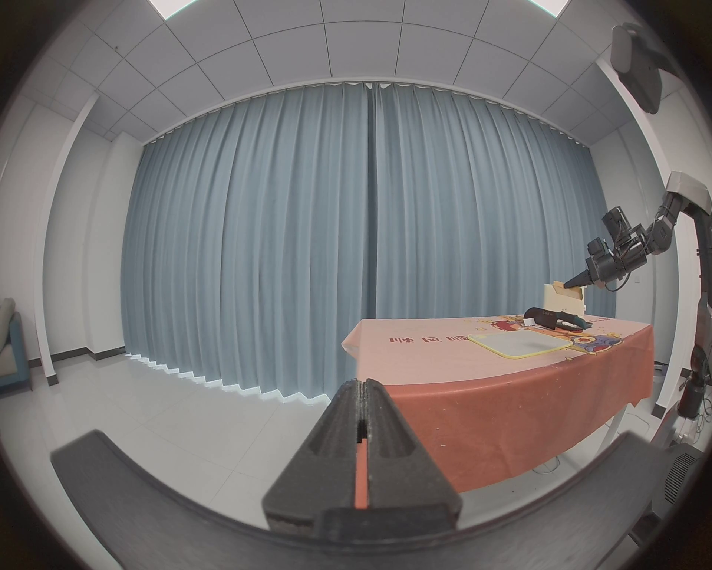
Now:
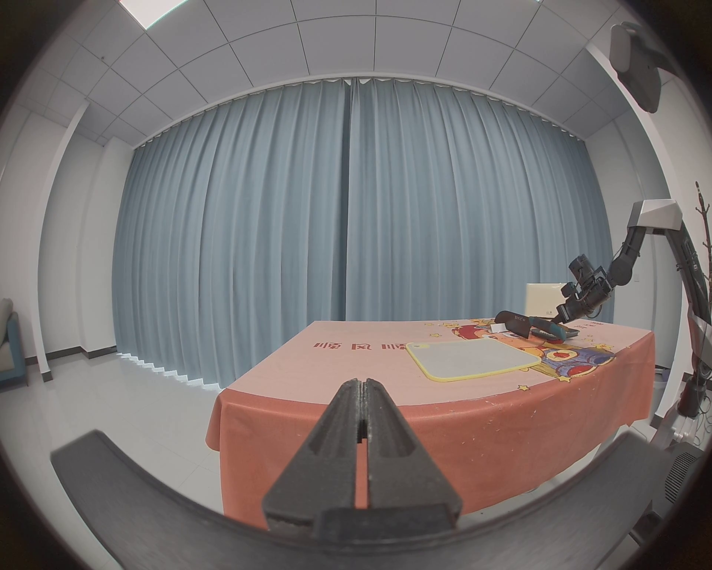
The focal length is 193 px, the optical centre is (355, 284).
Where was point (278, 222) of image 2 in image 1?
[306, 222]
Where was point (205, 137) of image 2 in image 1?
[224, 135]
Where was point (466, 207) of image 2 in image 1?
[484, 212]
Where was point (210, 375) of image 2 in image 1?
[231, 376]
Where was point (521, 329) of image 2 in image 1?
[547, 322]
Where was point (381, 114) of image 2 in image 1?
[404, 119]
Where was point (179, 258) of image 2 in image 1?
[198, 257]
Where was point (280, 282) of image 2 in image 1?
[309, 282]
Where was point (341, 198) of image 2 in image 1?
[369, 201]
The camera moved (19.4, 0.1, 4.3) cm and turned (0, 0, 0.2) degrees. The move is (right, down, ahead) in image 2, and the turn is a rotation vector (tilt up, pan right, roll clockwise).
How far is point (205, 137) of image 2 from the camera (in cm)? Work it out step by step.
In image 1: (224, 135)
Lens distortion: too large to triangulate
Estimated depth ~ 128.4 cm
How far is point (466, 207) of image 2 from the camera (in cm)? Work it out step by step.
In image 1: (484, 212)
Lens distortion: too large to triangulate
Estimated depth ~ 124.8 cm
